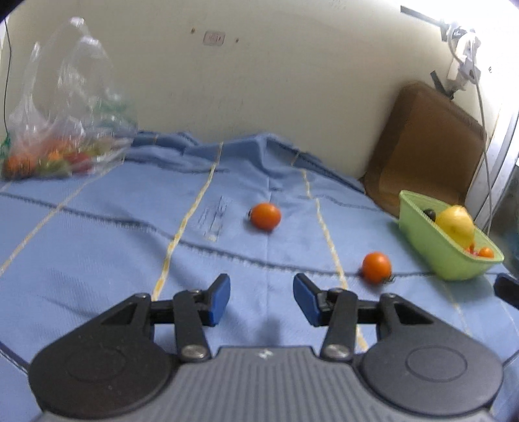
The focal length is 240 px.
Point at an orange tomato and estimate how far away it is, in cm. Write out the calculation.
Location: (265, 216)
Edges: (255, 206), (275, 226)
Span in the image = sqrt((275 - 255)**2 + (226 - 206)**2) = 28 px
Physical span ~ 3.0 cm
Distance from the camera = focal length * physical span / span in the image = 240 * 3.0 / 28 = 25.7 cm
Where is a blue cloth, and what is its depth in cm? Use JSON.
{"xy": [100, 251], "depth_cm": 17.2}
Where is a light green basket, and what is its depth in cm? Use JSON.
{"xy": [446, 257], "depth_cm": 23.6}
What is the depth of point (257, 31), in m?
0.310
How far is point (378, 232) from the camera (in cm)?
31.8
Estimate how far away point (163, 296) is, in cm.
15.8
